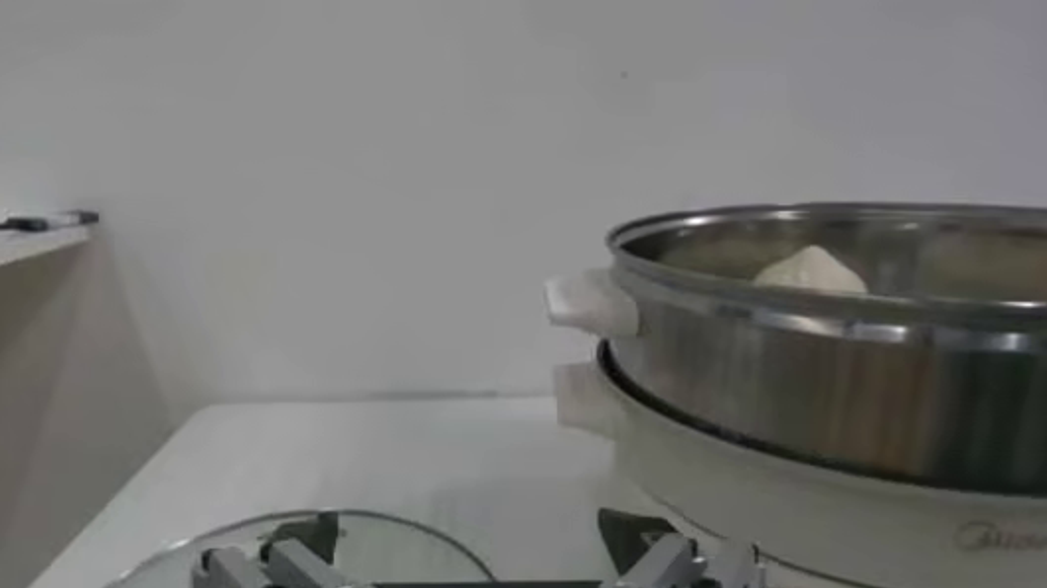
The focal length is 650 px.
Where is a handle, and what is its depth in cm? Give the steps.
Pixel: (591, 306)
Edges: (546, 302), (635, 302)
Span in the image = 635 - 546 = 89 px
Actual span ≈ 4.7 cm
Distance = focal length · actual span / span in the image = 650 · 4.7 / 89 = 34.3 cm
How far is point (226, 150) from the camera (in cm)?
65.7
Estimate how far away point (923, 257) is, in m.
0.434
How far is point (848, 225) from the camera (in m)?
0.453
